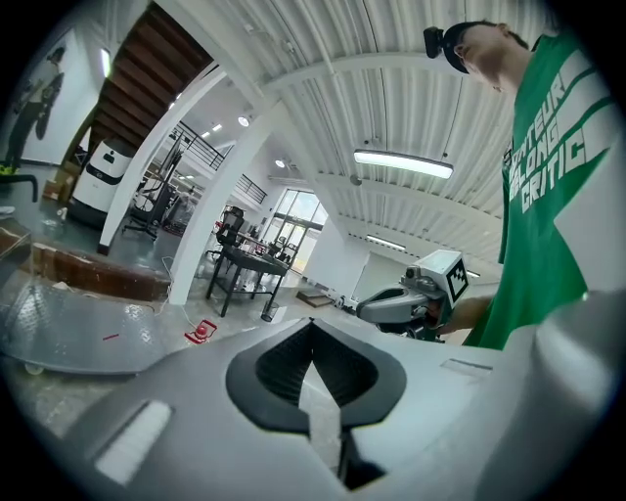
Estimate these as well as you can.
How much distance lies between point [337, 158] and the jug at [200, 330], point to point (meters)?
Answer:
2.76
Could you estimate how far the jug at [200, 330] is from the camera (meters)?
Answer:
0.65
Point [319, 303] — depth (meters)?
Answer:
4.23
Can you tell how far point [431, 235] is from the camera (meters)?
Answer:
3.05
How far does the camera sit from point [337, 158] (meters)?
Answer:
2.26
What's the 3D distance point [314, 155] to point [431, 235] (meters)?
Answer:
3.25
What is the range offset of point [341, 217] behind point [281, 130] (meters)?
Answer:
2.76
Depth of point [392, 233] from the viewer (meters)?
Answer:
3.89
